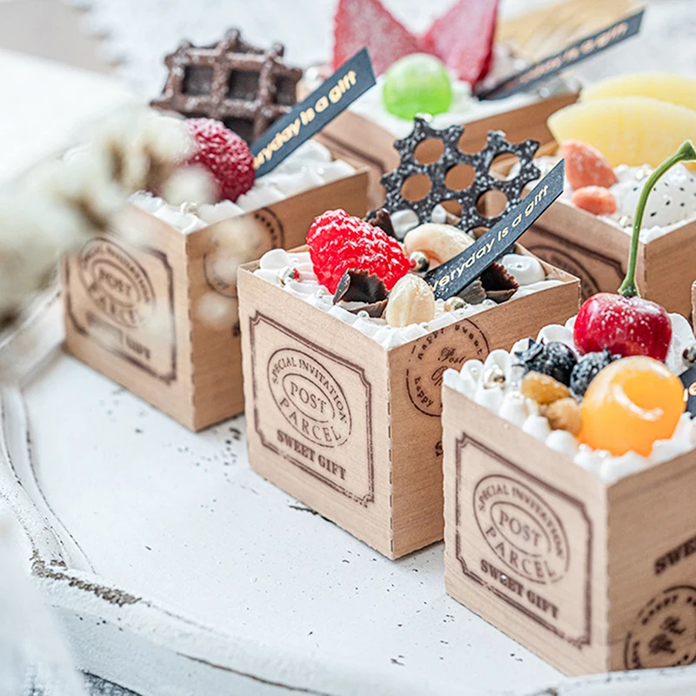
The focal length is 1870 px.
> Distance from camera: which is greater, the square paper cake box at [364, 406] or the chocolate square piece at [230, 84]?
chocolate square piece
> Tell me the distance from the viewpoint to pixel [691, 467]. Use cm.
38.1
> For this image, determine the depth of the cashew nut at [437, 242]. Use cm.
45.8
